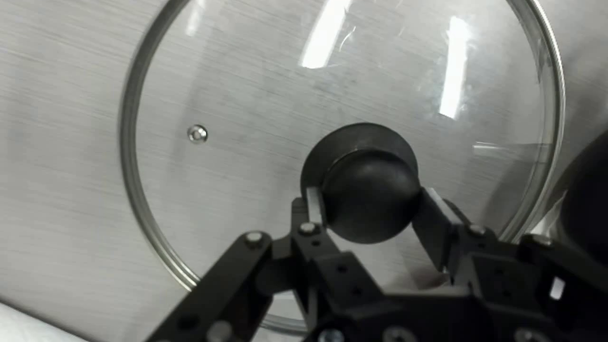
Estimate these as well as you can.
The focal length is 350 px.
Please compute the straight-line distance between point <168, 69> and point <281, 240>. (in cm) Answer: About 25.0 cm apart.
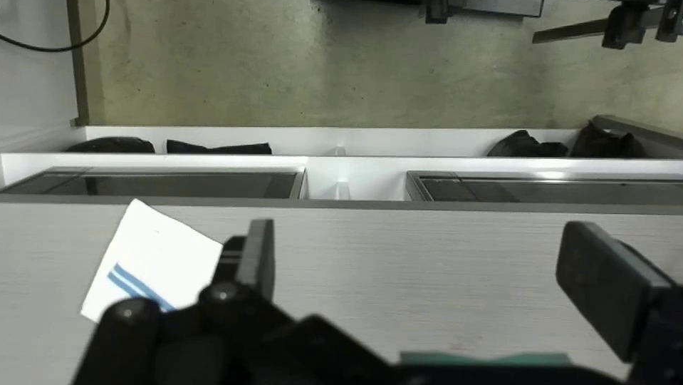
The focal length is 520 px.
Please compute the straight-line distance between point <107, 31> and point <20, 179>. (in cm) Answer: About 64.8 cm apart.
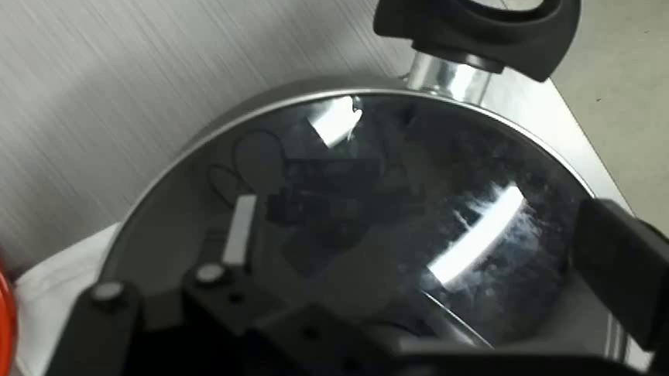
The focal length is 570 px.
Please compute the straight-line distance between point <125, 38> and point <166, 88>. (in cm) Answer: About 3.8 cm apart.
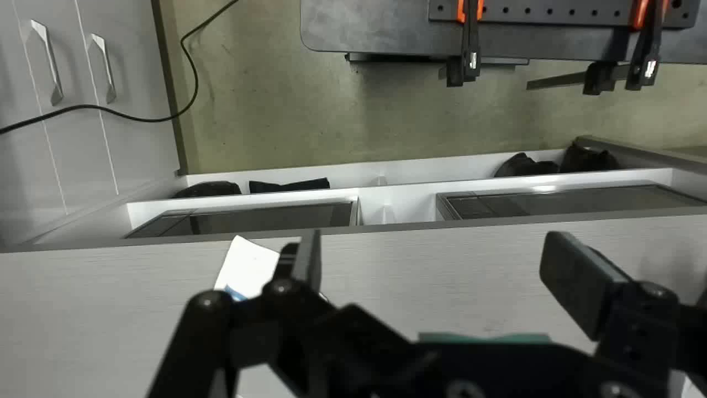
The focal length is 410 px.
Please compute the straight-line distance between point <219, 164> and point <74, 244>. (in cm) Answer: About 95.1 cm apart.
